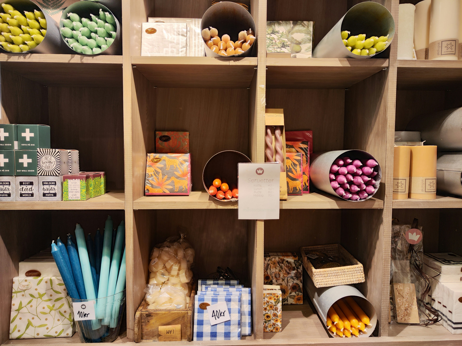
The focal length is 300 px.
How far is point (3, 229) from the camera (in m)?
0.777
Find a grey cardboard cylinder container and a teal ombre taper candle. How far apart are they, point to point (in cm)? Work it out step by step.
Grey cardboard cylinder container: at (328, 161), depth ~ 77.4 cm
Teal ombre taper candle: at (114, 270), depth ~ 78.4 cm
Difference across the image ~ 62.4 cm
Depth difference = 78.4 - 77.4 = 1.0 cm
Straight-line distance = sqrt(difference across the image**2 + depth difference**2) = sqrt(62.4**2 + 1.0**2) = 62.4 cm
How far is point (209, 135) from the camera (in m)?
0.973
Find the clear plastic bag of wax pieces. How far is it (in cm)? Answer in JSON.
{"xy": [173, 263], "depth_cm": 87.0}
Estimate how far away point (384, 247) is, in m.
0.771
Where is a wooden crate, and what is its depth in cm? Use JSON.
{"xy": [163, 319], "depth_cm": 75.0}
